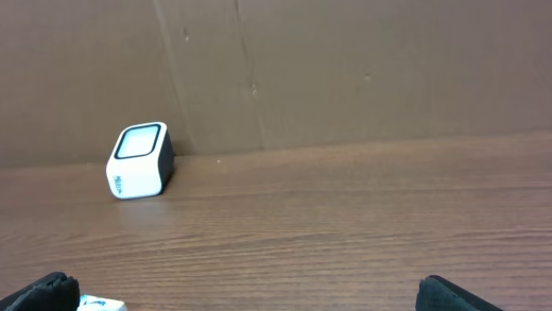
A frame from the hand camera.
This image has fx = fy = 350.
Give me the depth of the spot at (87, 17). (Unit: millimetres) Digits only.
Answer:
615
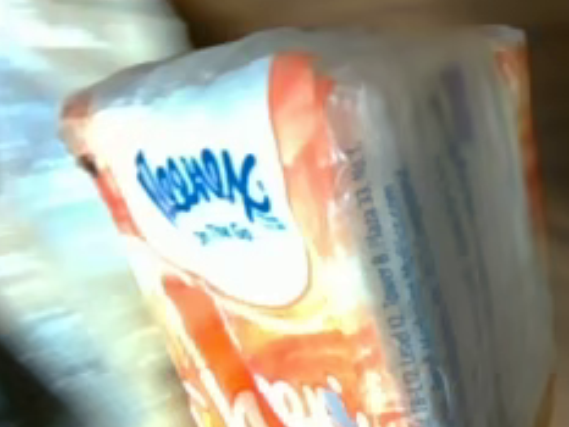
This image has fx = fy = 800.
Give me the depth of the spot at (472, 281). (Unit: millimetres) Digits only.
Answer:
79
